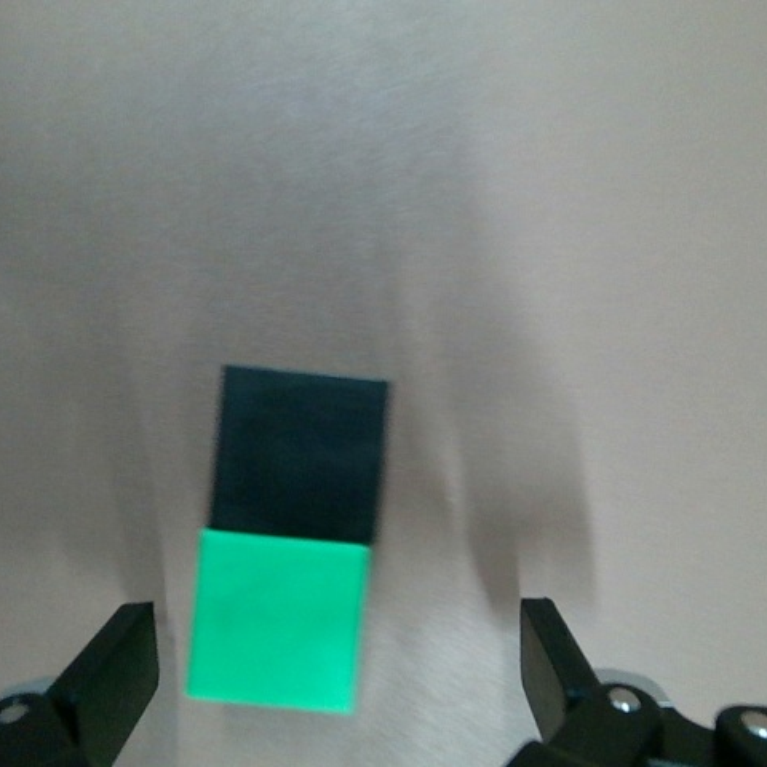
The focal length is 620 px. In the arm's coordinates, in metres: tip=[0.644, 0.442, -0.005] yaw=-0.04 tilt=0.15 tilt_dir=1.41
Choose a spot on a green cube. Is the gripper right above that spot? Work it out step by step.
Green cube: pixel (282, 600)
Where the gripper would land: (338, 611)
Gap right in the image ≈ -0.010 m
Gap up in the image ≈ 0.015 m
Image right, in the arm's axes = (cos(yaw), sin(yaw)) = (cos(-0.04), sin(-0.04)) = (0.999, -0.040)
Image up, in the arm's axes = (-sin(yaw), cos(yaw)) = (0.040, 0.999)
Move = gap right × image right + gap up × image up = -0.010 × (0.999, -0.040) + 0.015 × (0.040, 0.999) = (-0.009, 0.015) m
New position = tip + move = (0.644, 0.442) + (-0.009, 0.015) = (0.635, 0.457) m
Distance to move = √((-0.009)² + 0.015²) = 0.017 m
Lined up (within 0.02 m)? 0.017 < 0.02, so yes
